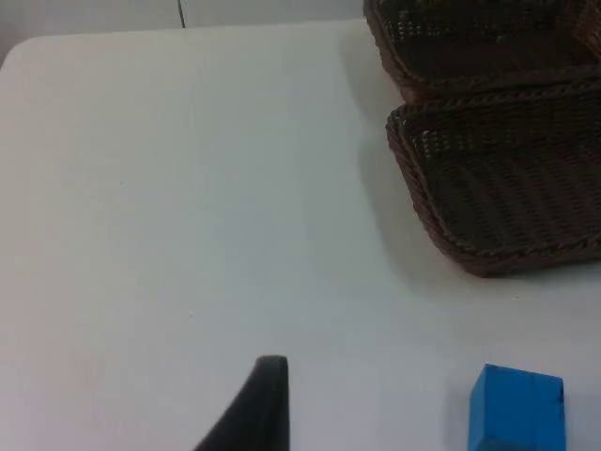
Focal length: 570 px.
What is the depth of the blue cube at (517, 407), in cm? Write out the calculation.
Physical span: about 5.8 cm
Opposite edges: (470, 407), (563, 407)
Apparent span = 563 - 470 = 93 px
Depth = focal length * physical span / apparent span = 570 * 5.8 / 93 = 35.5 cm
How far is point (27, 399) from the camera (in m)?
0.42
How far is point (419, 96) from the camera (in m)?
0.54
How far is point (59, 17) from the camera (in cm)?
72.6
